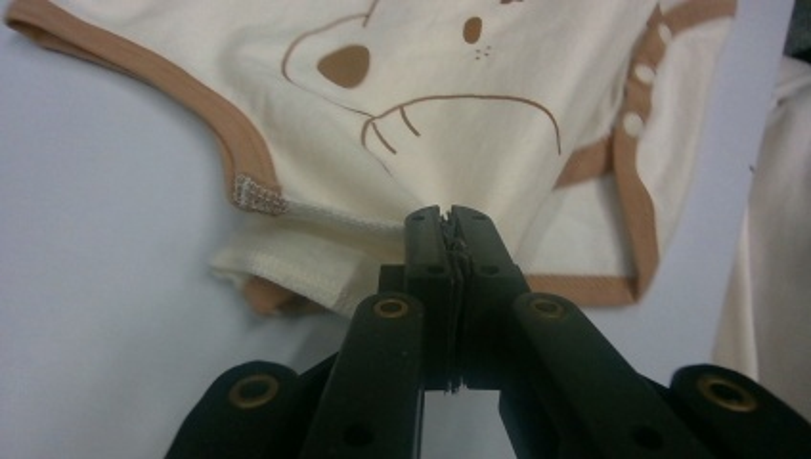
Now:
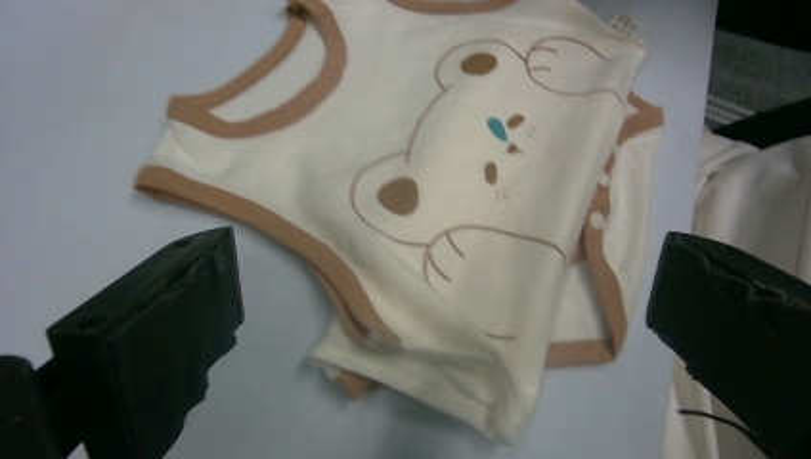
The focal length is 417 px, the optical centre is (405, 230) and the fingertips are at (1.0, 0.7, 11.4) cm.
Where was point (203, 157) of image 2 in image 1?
[106, 2]
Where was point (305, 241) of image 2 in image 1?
[209, 100]
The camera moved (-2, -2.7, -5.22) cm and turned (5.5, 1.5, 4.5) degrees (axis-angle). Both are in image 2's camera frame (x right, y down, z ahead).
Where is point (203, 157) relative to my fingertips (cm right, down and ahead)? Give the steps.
Match in image 1: (106, 2)
Lens distortion: small
Without the rotation = (106, 2) rotated by (-5.5, -1.5, -4.5) degrees = (88, 71)
Parallax in x = 88 - 203 = -115 px
Pixels from centre = 88 - 405 = -317 px
Depth = (focal length × move right - pixels from centre × move ahead) / parallax = (417 × (-2) - (-317) × (-5.22)) / (-115) = (-834 - 1654.74) / (-115) = -2488.74 / (-115) = 21.6 cm
Right of the camera = (x - centre x) × depth / focal length = (203 - 405) × 21.6 / 417 = -10.5 cm
Down from the camera = (y - centre y) × depth / focal length = (157 - 230) × 21.6 / 417 = -3.8 cm
Offset = (right, down, depth) - fingertips = (-10.5, -3.8, 21.6) - (1.0, 0.7, 11.4) = (-11.5, -4.5, 10.2) cm
Between the fingers? no
